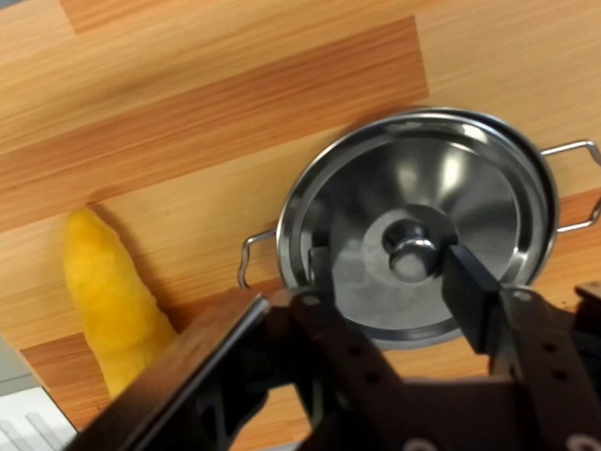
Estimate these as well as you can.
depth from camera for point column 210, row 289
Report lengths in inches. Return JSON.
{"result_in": 8.6}
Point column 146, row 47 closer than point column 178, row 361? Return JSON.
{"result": false}
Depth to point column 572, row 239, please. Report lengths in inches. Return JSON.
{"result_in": 7.9}
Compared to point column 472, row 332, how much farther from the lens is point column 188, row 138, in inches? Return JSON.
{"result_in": 2.0}
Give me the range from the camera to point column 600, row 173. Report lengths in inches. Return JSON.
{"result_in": 7.3}
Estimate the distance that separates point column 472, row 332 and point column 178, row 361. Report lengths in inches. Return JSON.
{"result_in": 3.3}
